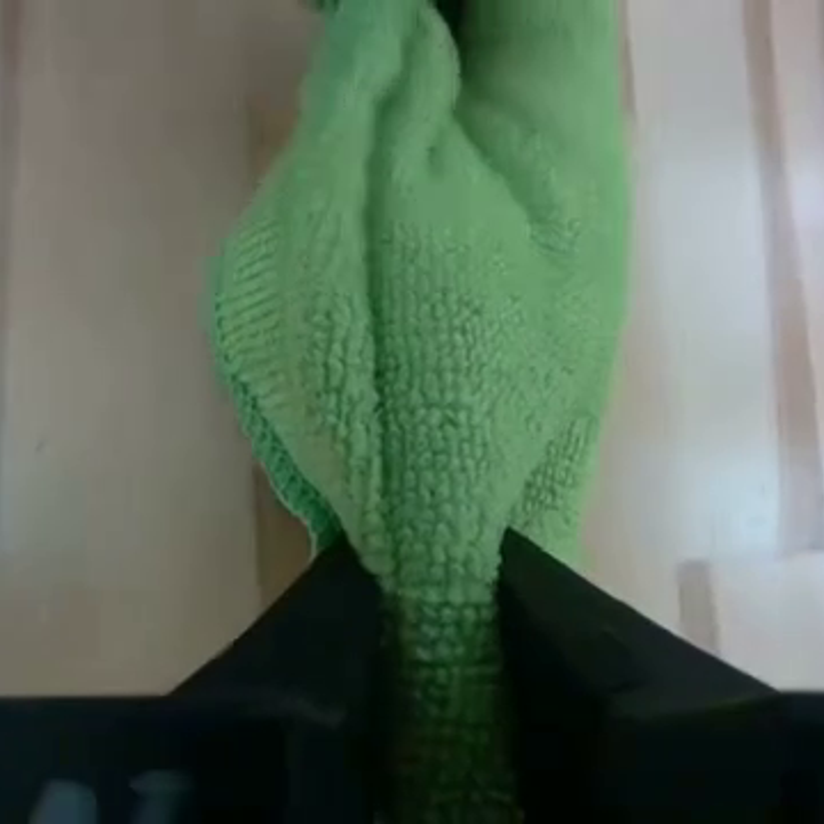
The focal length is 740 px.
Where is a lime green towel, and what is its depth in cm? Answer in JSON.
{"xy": [422, 271], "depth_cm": 10.3}
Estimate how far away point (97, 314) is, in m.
0.128
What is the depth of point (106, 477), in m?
0.125
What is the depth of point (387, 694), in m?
0.081
